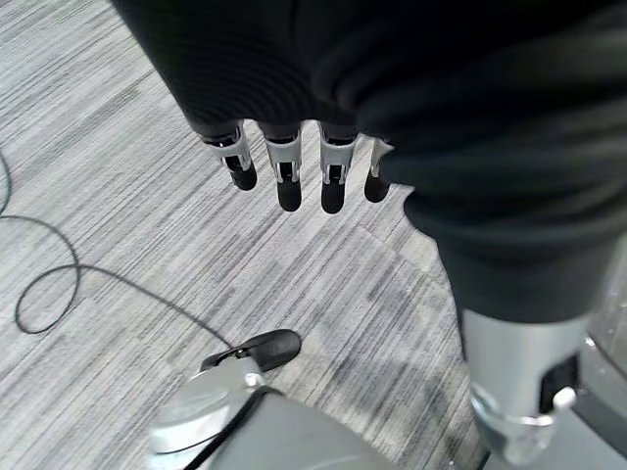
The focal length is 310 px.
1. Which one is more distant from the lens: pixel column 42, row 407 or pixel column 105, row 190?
Pixel column 105, row 190.
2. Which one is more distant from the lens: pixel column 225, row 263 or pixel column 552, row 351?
Pixel column 225, row 263.
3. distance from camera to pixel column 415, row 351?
569 mm.
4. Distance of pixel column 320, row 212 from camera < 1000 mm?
Yes.
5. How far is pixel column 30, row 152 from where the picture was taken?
571 mm.
